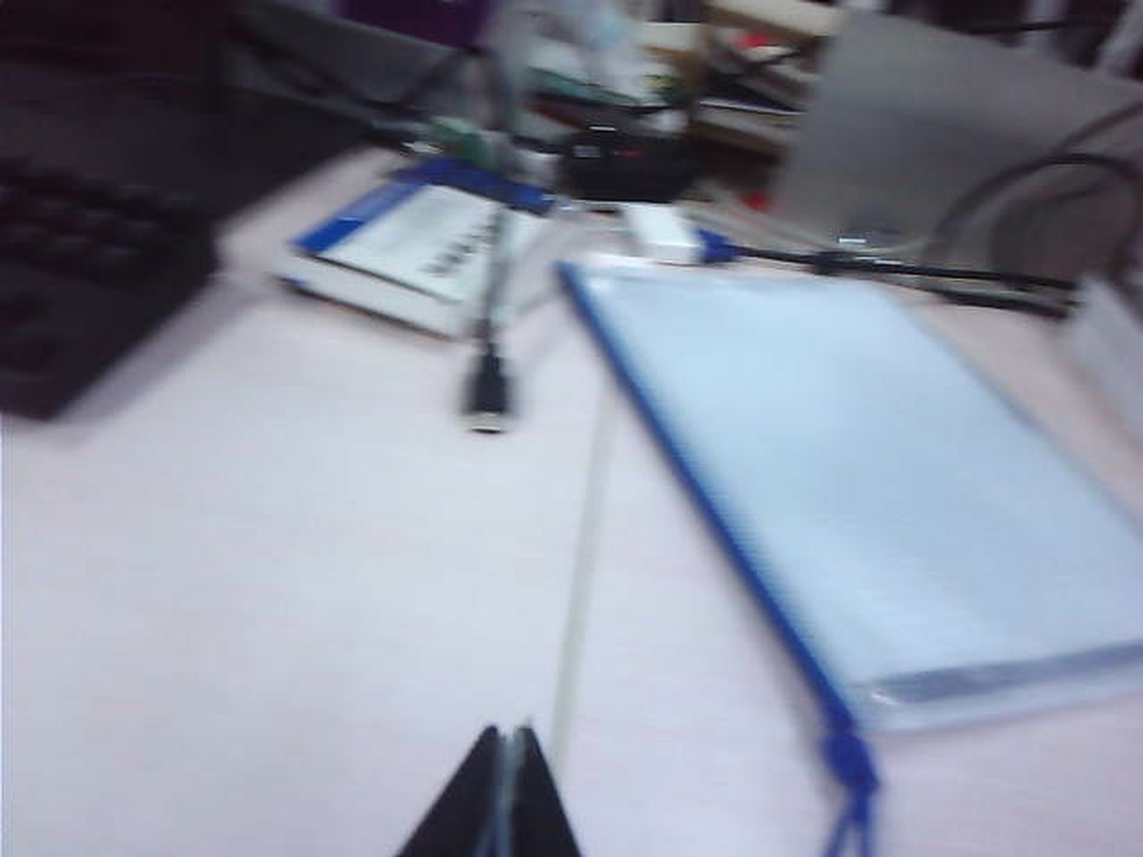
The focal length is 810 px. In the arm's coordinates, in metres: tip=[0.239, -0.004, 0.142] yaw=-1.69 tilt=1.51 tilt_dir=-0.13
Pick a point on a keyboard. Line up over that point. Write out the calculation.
Keyboard: at (81, 268)
Where the gripper would land: below the picture
Offset right in the picture ≈ -0.186 m
Offset up in the picture ≈ 0.248 m
Picture right, in the arm's axes = (cos(yaw), sin(yaw)) = (cos(-1.69), sin(-1.69)) = (-0.119, -0.993)
Picture up, in the arm's axes = (-sin(yaw), cos(yaw)) = (0.993, -0.119)
Move = offset right * picture right + offset up * picture up = -0.186 * (-0.119, -0.993) + 0.248 * (0.993, -0.119) = (0.268, 0.155) m
Goal = tip + move = (0.239, -0.004) + (0.268, 0.155) = (0.507, 0.151) m
Length of the move = sqrt(0.268^2 + 0.155^2) = 0.310 m
Lined up before the move (within 0.02 m)? 0.310 >= 0.02, so no
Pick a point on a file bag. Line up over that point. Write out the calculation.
File bag: at (876, 482)
Where the gripper would land: below the picture
Offset right in the picture ≈ 0.168 m
Offset up in the picture ≈ 0.254 m
Picture right, in the arm's axes = (cos(yaw), sin(yaw)) = (cos(-1.69), sin(-1.69)) = (-0.119, -0.993)
Picture up, in the arm's axes = (-sin(yaw), cos(yaw)) = (0.993, -0.119)
Move = offset right * picture right + offset up * picture up = 0.168 * (-0.119, -0.993) + 0.254 * (0.993, -0.119) = (0.232, -0.197) m
Goal = tip + move = (0.239, -0.004) + (0.232, -0.197) = (0.471, -0.201) m
Length of the move = sqrt(0.232^2 + (-0.197)^2) = 0.304 m
Lined up before the move (within 0.02 m)? 0.304 >= 0.02, so no
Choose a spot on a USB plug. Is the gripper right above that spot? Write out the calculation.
USB plug: at (484, 397)
Where the gripper would land: below the picture
Offset right in the picture ≈ -0.021 m
Offset up in the picture ≈ 0.247 m
Picture right, in the arm's axes = (cos(yaw), sin(yaw)) = (cos(-1.69), sin(-1.69)) = (-0.119, -0.993)
Picture up, in the arm's axes = (-sin(yaw), cos(yaw)) = (0.993, -0.119)
Move = offset right * picture right + offset up * picture up = -0.021 * (-0.119, -0.993) + 0.247 * (0.993, -0.119) = (0.248, -0.009) m
Goal = tip + move = (0.239, -0.004) + (0.248, -0.009) = (0.487, -0.013) m
Length of the move = sqrt(0.248^2 + (-0.009)^2) = 0.248 m
Lined up (within 0.02 m)? 0.248 >= 0.02, so no
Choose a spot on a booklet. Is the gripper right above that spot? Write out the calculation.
Booklet: at (418, 250)
Where the gripper would land: below the picture
Offset right in the picture ≈ -0.070 m
Offset up in the picture ≈ 0.351 m
Picture right, in the arm's axes = (cos(yaw), sin(yaw)) = (cos(-1.69), sin(-1.69)) = (-0.119, -0.993)
Picture up, in the arm's axes = (-sin(yaw), cos(yaw)) = (0.993, -0.119)
Move = offset right * picture right + offset up * picture up = -0.070 * (-0.119, -0.993) + 0.351 * (0.993, -0.119) = (0.357, 0.028) m
Goal = tip + move = (0.239, -0.004) + (0.357, 0.028) = (0.596, 0.024) m
Length of the move = sqrt(0.357^2 + 0.028^2) = 0.358 m
Lined up (within 0.02 m)? 0.358 >= 0.02, so no
